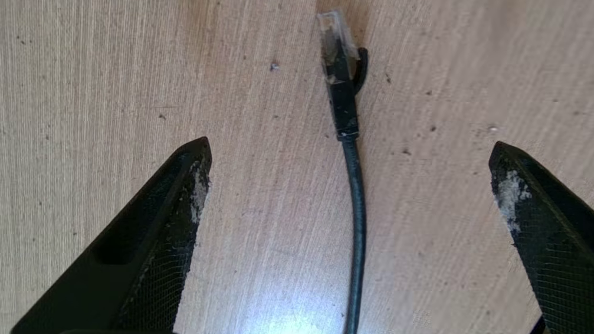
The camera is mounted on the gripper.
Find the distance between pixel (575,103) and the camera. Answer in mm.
131 millimeters
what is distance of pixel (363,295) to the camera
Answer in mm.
168 millimeters
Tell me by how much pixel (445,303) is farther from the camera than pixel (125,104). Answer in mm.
33 millimeters
